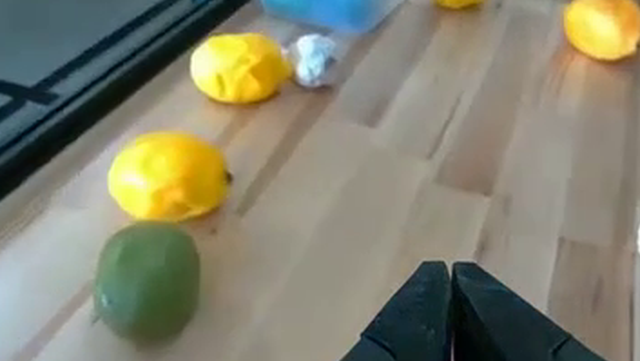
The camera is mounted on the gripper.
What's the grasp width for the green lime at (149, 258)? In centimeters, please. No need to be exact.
5 centimeters wide.
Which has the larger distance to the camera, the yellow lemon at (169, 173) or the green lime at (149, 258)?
The yellow lemon is further.
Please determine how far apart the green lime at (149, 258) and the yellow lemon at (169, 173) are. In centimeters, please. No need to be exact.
The distance is about 6 centimeters.
